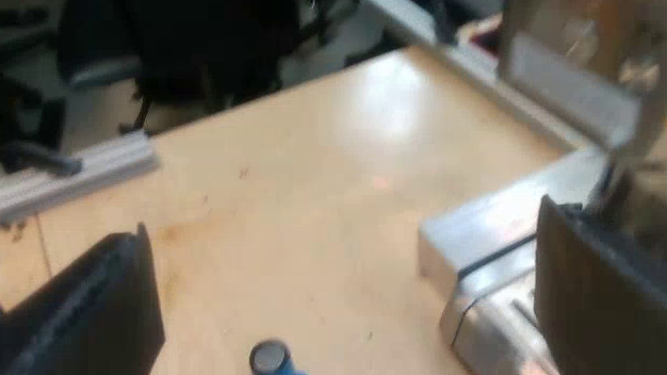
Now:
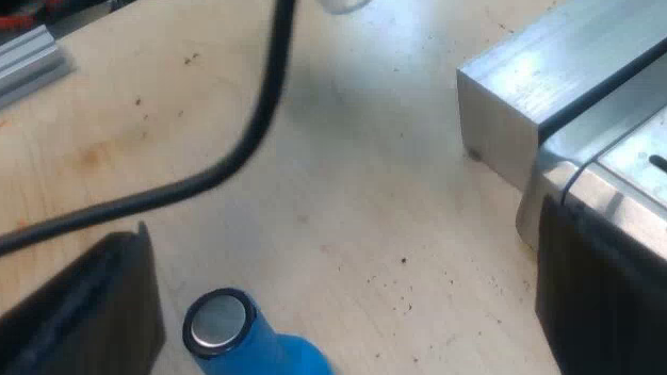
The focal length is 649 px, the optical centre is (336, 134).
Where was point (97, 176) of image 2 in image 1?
[176, 248]
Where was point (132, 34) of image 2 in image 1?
[203, 145]
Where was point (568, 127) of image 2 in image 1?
[472, 274]
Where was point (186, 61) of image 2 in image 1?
[241, 174]
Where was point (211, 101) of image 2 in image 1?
[256, 207]
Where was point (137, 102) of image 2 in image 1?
[205, 199]
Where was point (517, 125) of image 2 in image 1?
[447, 266]
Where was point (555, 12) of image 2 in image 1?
[481, 197]
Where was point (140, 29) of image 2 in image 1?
[208, 142]
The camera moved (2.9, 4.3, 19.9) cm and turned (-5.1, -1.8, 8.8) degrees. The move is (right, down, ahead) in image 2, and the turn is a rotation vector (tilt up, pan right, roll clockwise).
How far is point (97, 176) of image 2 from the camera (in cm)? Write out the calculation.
Same point in image 1: (176, 248)
Lens distortion: small
With the camera's turn undone = (176, 248) rotated by (5.1, 1.8, -8.8) degrees = (214, 210)
Shift in x = 214 - 97 = 117 px
Pixels from centre = 214 - 336 = -122 px
Depth = (focal length * move right - pixels from centre * move ahead) / shift = (649 * 2.9 - (-122) * 19.9) / 117 = (1882.1 - (-2427.8)) / 117 = 4309.9 / 117 = 36.8 cm
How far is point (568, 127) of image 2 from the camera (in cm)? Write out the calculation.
Same point in image 1: (472, 274)
Lens distortion: small
With the camera's turn undone = (472, 274) rotated by (5.1, 1.8, -8.8) degrees = (507, 192)
Shift in y = 192 - 127 = 65 px
Pixels from centre = 192 - 134 = 58 px
Depth = (focal length * move down - pixels from centre * move ahead) / shift = (649 * 4.3 - 58 * 19.9) / 65 = (2790.7 - 1154.2) / 65 = 1636.5 / 65 = 25.2 cm
